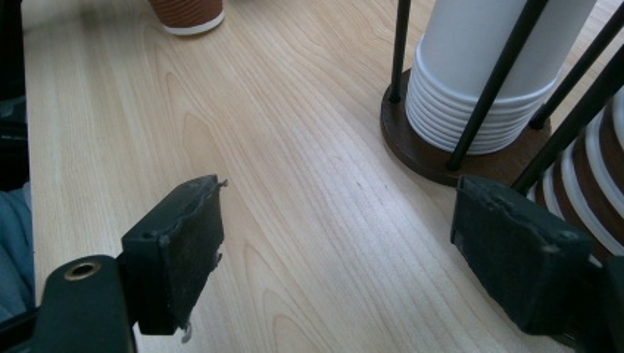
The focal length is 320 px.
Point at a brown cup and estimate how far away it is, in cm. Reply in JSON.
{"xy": [189, 18], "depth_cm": 29.1}
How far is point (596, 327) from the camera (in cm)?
6.0
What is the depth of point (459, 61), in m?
0.153
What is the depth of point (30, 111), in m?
0.283
